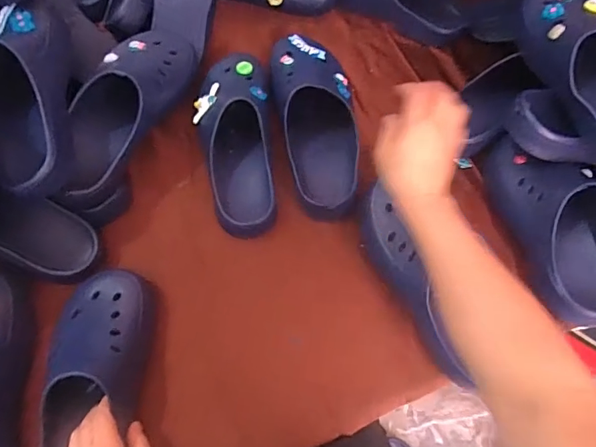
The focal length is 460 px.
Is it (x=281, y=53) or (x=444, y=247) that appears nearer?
(x=444, y=247)

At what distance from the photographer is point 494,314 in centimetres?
38.5

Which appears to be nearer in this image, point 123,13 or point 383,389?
point 383,389

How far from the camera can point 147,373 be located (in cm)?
55.4

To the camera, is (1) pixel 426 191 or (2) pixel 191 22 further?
(2) pixel 191 22

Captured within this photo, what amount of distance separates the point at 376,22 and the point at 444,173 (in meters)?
0.473

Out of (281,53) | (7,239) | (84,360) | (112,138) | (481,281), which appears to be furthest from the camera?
(281,53)

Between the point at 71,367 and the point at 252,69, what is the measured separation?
0.468 m

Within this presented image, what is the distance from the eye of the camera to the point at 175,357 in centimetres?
57.2

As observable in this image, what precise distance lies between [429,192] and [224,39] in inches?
20.55

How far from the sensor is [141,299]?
55.4cm

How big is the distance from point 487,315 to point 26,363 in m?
0.517

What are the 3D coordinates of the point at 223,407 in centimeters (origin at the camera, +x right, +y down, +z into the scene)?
(-8.9, 22.1, 55.8)

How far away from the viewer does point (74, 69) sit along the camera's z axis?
0.653m

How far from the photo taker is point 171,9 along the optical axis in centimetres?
73.2

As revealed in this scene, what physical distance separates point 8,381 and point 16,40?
0.401m

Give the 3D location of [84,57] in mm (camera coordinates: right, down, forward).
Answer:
(-315, -244, 684)

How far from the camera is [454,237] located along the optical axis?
0.424 meters

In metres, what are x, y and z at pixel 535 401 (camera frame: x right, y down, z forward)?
(0.177, 0.133, 0.345)

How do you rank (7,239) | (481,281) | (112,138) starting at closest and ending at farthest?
1. (481,281)
2. (7,239)
3. (112,138)

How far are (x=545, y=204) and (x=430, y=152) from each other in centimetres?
22.6

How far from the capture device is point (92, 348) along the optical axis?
50.3cm

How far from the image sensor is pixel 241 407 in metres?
0.561
